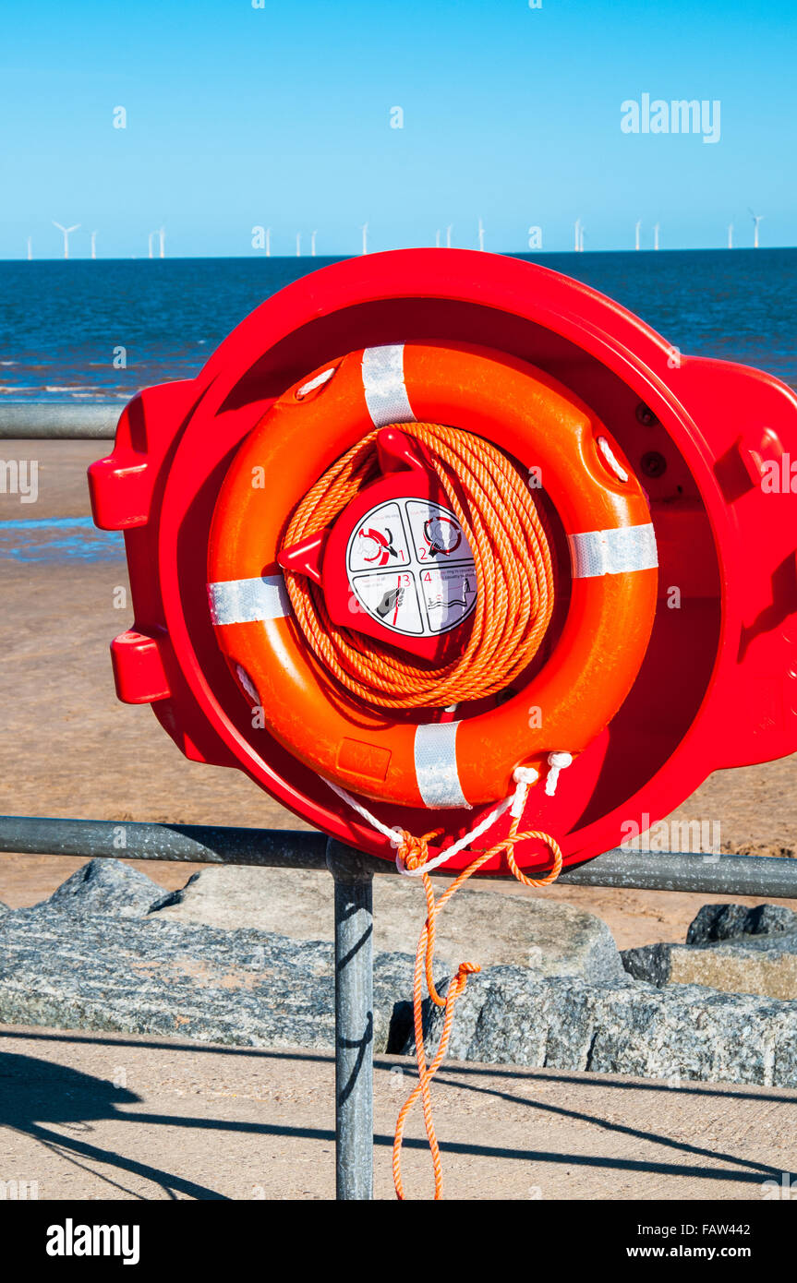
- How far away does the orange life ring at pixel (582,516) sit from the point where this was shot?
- About 3.17 m.
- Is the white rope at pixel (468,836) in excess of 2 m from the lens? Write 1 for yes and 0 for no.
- 1
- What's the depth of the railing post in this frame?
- About 3.54 m.
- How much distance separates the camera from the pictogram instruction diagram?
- About 3.26 m.
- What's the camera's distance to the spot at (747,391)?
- About 3.14 m.
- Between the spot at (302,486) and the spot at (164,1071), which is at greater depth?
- The spot at (164,1071).
